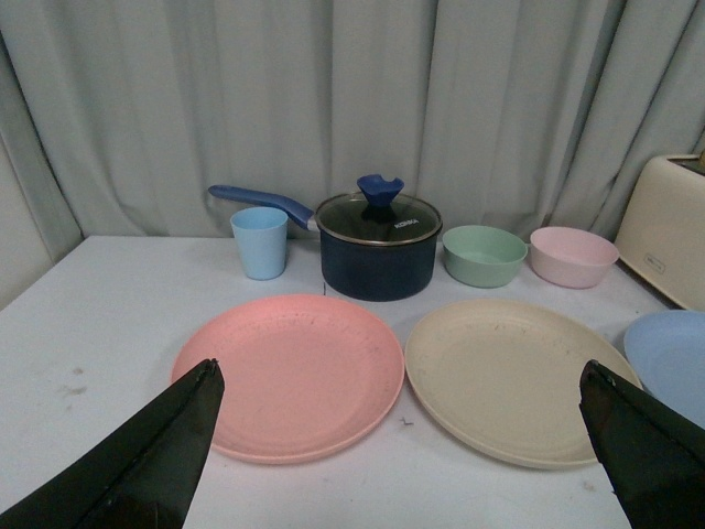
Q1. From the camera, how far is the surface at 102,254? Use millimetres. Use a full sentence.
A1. The estimated depth of the surface at 102,254 from the camera is 674 mm.

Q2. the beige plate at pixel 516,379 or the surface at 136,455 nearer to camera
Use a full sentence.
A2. Of the surface at 136,455 and the beige plate at pixel 516,379, the one nearer the lens is the surface at 136,455.

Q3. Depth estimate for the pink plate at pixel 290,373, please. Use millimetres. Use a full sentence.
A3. Seen from the camera, the pink plate at pixel 290,373 lies at a depth of 453 mm.

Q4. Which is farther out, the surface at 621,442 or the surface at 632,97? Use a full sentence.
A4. Of the pair the surface at 621,442 and the surface at 632,97, the one farther out is the surface at 632,97.

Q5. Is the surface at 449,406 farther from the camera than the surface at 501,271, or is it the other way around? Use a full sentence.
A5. Of the two, the surface at 449,406 and the surface at 501,271, the farther is the surface at 501,271.

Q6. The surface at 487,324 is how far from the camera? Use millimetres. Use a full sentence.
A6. The depth of the surface at 487,324 is 522 mm.

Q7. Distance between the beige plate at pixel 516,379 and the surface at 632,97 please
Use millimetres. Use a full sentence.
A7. The straight-line distance between the beige plate at pixel 516,379 and the surface at 632,97 is 417 mm.

